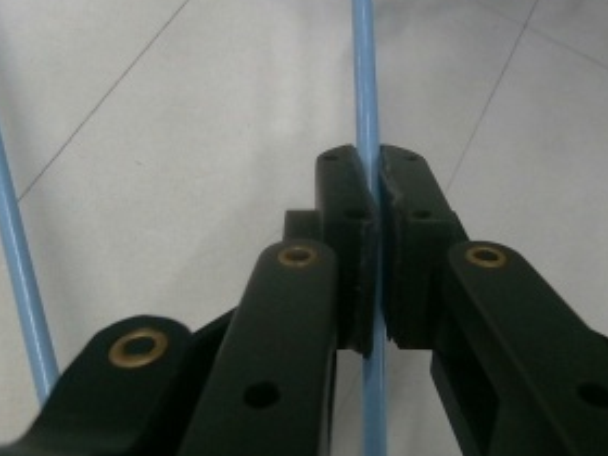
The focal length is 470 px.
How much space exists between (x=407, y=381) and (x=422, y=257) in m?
0.041

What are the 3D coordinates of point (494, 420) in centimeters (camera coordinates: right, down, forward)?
(2.8, 2.8, 6.6)

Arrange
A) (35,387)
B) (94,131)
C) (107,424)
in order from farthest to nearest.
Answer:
(94,131) > (35,387) > (107,424)

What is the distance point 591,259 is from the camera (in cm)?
12.3

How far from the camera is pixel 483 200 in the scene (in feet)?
0.414

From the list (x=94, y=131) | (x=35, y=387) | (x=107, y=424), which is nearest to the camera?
(x=107, y=424)

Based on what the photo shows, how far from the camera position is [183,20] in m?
0.140

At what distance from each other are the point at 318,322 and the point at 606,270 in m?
0.098

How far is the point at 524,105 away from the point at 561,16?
3.9cm

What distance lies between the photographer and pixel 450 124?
133 mm

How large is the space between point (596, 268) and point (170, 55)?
0.432ft

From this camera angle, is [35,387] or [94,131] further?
[94,131]

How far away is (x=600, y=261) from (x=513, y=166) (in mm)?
35

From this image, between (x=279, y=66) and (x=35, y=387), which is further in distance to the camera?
(x=279, y=66)

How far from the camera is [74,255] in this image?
0.116 m

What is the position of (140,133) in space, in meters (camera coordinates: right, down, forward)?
(-0.043, -0.025, 0.127)

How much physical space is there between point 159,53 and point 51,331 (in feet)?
0.259

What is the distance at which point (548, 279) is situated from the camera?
0.120 m

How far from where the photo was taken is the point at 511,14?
0.148 metres

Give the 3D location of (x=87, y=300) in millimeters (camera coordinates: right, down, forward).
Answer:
(-50, 17, 113)

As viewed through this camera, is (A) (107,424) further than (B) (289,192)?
No

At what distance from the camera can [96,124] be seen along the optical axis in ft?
0.418

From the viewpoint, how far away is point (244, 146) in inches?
5.03
